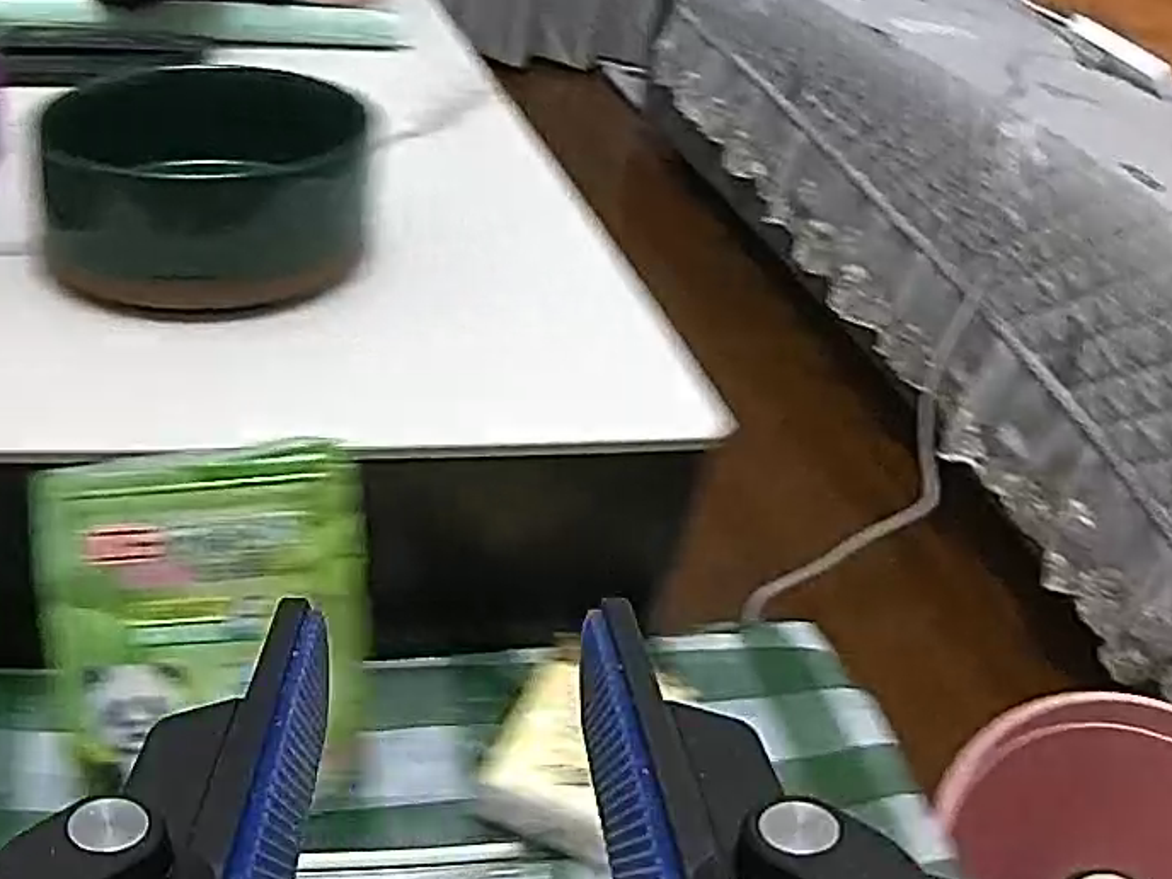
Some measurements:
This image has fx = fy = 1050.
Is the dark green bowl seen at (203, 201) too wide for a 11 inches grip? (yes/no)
no
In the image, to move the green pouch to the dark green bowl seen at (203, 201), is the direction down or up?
up
